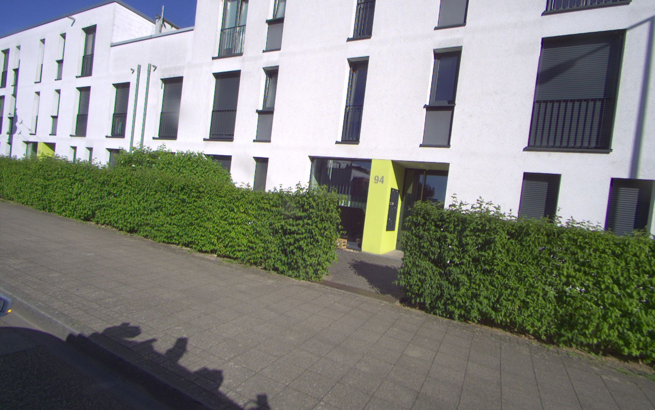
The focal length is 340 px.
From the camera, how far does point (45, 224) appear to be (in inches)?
330

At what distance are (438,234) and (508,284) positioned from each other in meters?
1.05

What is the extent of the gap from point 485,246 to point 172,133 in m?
12.7

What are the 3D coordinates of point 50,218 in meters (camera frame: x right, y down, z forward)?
(-7.76, 0.12, 9.39)

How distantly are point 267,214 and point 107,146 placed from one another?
1315 cm

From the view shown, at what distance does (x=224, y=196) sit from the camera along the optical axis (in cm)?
667

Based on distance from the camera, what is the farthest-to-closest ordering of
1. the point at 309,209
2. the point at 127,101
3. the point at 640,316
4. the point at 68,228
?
1. the point at 127,101
2. the point at 68,228
3. the point at 309,209
4. the point at 640,316

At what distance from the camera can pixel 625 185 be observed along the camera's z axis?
22.0ft

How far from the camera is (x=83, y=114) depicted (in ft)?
55.3

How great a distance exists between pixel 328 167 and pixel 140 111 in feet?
28.9

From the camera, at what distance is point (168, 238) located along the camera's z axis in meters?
7.61

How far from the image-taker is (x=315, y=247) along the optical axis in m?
5.66

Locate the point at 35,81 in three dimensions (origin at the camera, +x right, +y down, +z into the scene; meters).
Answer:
(-16.63, -7.26, 19.11)

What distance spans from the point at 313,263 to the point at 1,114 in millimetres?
27399

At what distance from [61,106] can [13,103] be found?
6.57 m

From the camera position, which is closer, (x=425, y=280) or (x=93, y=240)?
(x=425, y=280)

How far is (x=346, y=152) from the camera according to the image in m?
9.49

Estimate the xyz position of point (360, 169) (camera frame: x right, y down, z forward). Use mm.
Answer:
(1263, -1727, 13531)

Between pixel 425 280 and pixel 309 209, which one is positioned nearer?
pixel 425 280

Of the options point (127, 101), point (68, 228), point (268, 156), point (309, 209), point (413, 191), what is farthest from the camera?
point (127, 101)

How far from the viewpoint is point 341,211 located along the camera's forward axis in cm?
634

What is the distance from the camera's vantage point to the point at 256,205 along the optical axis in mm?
6283
